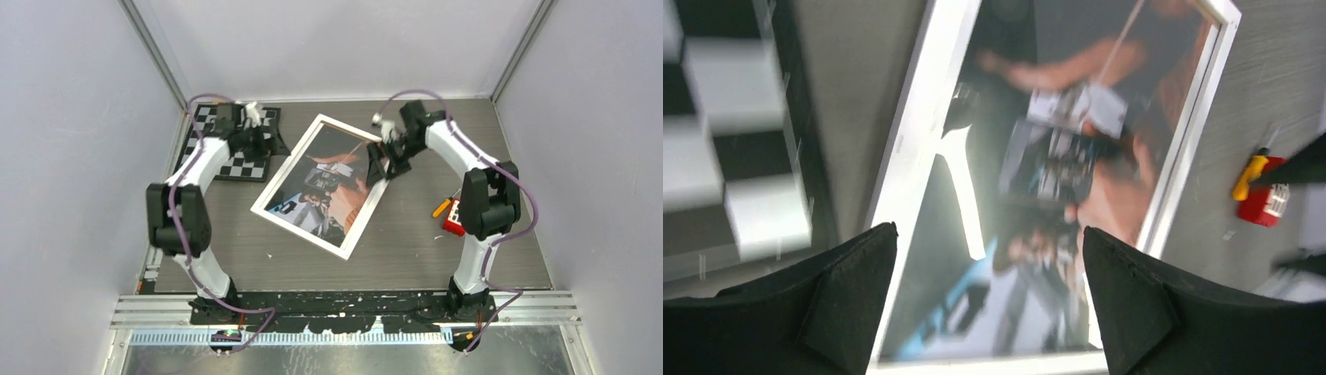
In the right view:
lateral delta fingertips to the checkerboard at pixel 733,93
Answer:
5.1 inches to the left.
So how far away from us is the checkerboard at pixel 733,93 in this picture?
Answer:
Around 6.6 inches.
